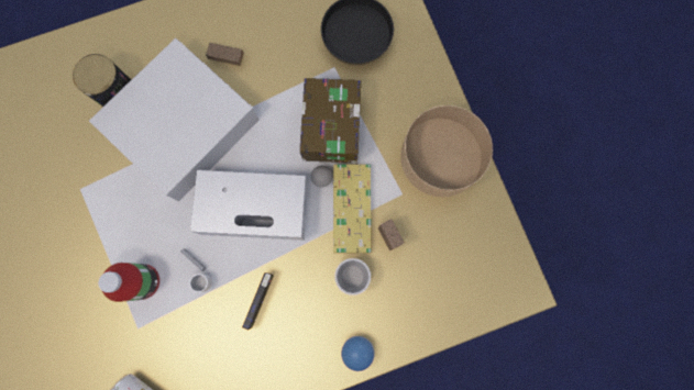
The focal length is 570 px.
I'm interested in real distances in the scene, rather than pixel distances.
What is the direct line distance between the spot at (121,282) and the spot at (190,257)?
0.143 meters.
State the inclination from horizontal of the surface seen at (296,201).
0°.
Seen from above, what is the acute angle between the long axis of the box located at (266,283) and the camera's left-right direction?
69°.
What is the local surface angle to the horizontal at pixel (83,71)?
0°.
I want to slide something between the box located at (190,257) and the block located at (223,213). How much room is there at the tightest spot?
0.036 meters.
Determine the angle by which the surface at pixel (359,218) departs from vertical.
90°.
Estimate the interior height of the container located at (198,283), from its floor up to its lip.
0.034 meters.
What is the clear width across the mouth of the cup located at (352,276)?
0.054 meters.
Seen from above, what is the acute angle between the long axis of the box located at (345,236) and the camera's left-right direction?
90°.
